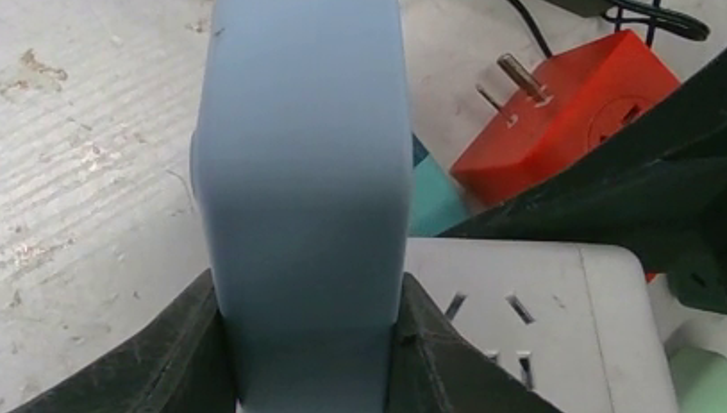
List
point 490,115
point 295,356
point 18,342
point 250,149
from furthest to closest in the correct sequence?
point 490,115, point 18,342, point 295,356, point 250,149

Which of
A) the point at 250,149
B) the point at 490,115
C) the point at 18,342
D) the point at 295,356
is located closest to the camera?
the point at 250,149

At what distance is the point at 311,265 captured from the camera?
102 millimetres

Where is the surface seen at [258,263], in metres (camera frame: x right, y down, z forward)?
(-0.014, 0.007, 0.101)

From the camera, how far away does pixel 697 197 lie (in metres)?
0.173

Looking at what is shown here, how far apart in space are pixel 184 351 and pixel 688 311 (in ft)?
0.872

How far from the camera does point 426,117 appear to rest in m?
0.287

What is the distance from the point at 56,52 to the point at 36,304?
8.4cm

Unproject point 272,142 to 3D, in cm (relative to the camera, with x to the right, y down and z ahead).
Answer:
(-1.1, -0.8, 9.3)

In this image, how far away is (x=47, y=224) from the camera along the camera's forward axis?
0.252m

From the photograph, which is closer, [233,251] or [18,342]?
[233,251]

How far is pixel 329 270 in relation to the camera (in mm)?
103

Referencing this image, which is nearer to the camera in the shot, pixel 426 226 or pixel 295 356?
pixel 295 356

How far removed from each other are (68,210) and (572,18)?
0.655ft

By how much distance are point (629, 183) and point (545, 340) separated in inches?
1.49

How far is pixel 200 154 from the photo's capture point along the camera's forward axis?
0.305 ft

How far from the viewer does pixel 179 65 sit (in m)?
0.263

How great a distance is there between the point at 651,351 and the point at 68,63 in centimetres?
19.9

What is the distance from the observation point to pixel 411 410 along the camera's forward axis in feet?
0.266

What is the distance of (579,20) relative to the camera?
0.993 ft

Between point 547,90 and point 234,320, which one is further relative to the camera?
point 547,90

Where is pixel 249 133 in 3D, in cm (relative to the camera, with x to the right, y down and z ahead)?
(-1.4, -0.9, 9.3)

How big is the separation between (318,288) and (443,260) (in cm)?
6.6
